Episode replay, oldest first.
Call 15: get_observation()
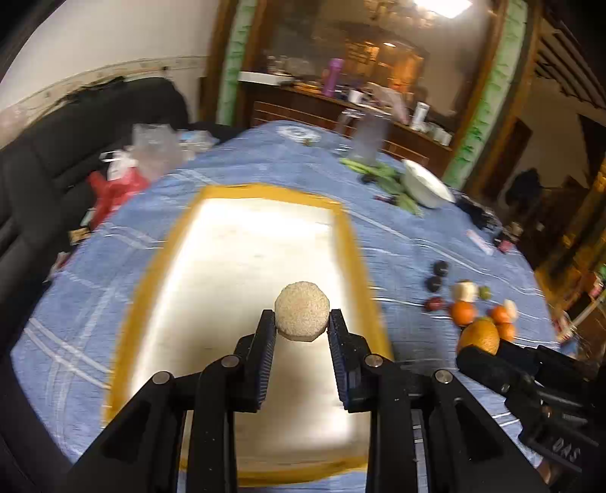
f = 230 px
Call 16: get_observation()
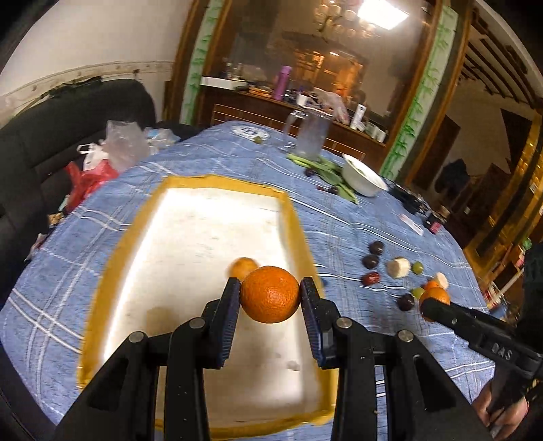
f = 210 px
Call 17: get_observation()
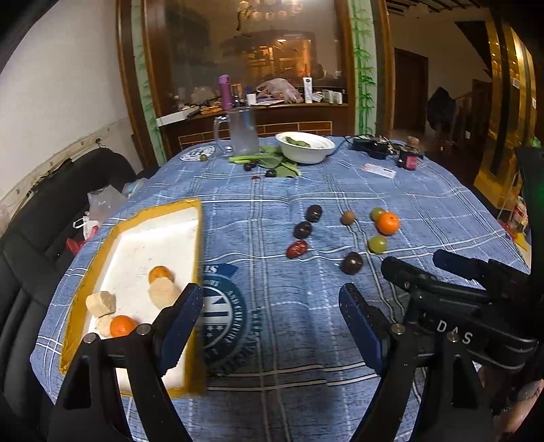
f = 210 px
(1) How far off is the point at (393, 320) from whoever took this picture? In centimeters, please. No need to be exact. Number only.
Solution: 18
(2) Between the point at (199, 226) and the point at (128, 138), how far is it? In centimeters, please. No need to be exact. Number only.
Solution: 169
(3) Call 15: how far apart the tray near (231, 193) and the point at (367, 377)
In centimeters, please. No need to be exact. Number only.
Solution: 27
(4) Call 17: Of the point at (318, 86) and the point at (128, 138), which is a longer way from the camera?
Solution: point at (128, 138)
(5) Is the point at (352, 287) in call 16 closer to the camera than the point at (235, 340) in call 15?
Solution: no
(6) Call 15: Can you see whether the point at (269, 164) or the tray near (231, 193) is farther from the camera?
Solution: point at (269, 164)
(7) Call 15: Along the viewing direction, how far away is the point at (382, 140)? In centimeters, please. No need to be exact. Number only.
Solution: 48
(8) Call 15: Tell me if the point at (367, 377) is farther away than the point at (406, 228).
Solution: no
